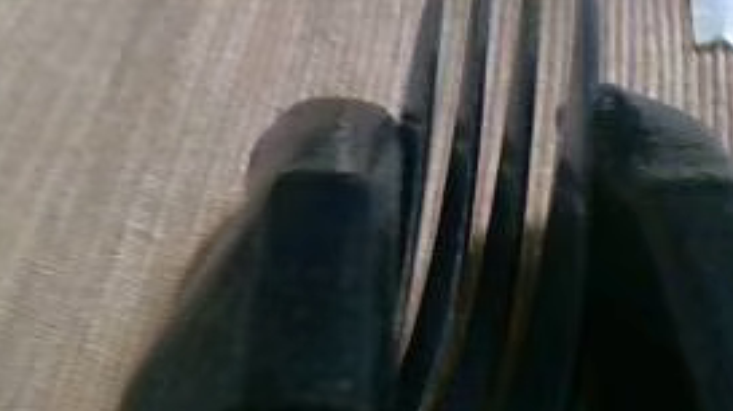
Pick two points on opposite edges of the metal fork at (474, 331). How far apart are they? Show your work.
Actual size ≈ 1.5 cm
Endpoints: (416, 324), (579, 344)
Size in pixels = √((579 - 416)² + (344 - 324)²) = 164 px
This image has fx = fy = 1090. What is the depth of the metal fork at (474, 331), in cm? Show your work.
Distance = focal length × actual size / size in pixels = 1090 × 1.5 / 164 = 10.0 cm
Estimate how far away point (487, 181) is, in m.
0.117
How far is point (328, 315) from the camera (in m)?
0.068
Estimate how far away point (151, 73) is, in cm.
13.4
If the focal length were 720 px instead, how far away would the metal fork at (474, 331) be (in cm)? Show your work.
Distance = focal length × actual size / size in pixels = 720 × 1.5 / 164 = 6.6 cm
